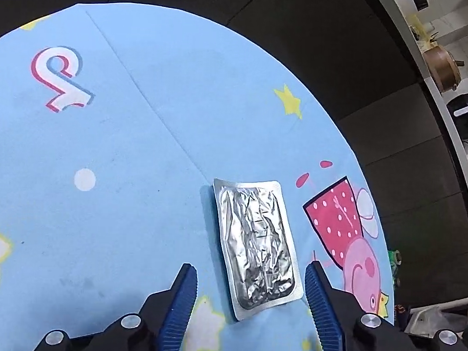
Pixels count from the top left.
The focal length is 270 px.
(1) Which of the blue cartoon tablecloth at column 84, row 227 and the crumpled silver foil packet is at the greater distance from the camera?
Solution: the crumpled silver foil packet
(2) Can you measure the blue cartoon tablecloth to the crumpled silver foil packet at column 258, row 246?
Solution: 4.5 inches
